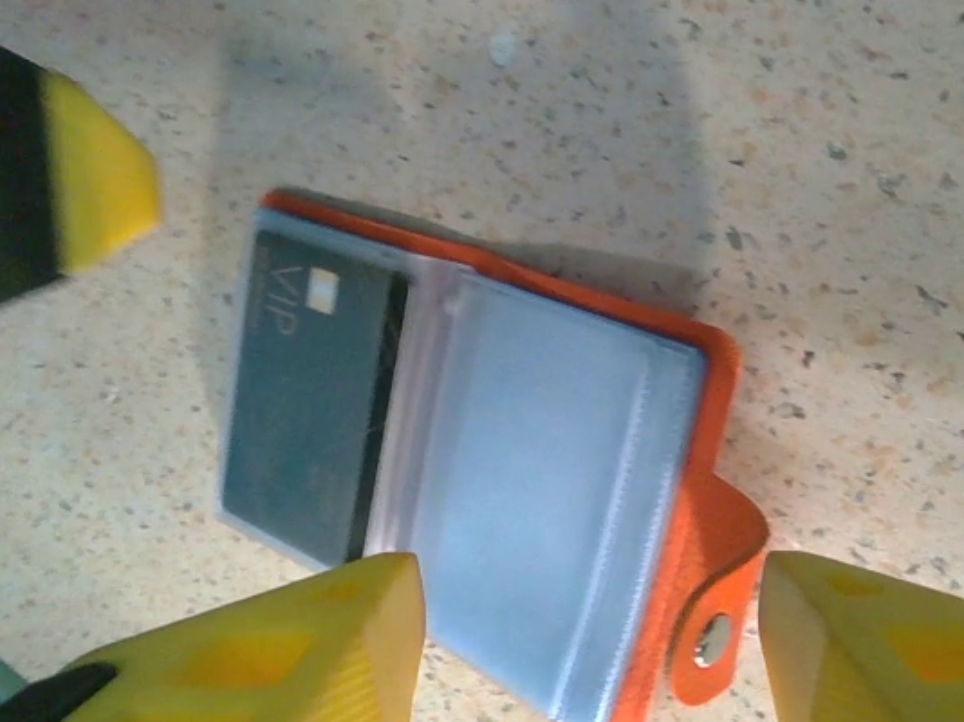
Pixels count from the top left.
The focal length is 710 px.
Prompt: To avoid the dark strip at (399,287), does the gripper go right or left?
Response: right

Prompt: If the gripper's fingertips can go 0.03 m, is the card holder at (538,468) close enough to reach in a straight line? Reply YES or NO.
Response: NO

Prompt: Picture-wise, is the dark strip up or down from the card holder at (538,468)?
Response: up

